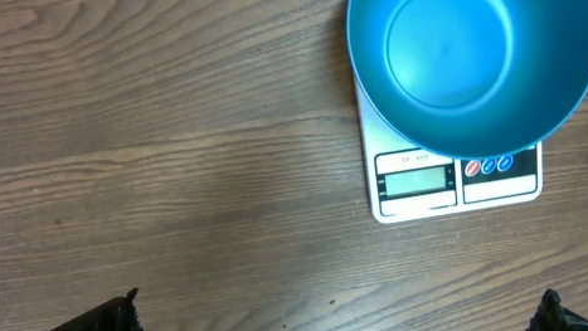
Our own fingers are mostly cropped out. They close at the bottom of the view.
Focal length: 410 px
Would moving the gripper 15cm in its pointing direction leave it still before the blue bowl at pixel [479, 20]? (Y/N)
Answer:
Y.
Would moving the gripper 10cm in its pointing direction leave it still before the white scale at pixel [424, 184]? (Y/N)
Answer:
Y.
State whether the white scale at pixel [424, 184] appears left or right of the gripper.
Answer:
Right!
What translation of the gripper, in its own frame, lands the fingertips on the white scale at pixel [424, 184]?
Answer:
Move the gripper 7.1cm right, 8.8cm down and 24.1cm forward.
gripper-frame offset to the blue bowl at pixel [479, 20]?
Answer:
The fingertips will meet the blue bowl at pixel [479, 20] after a gripper-frame move of 10.8cm right, 4.1cm up and 27.3cm forward.
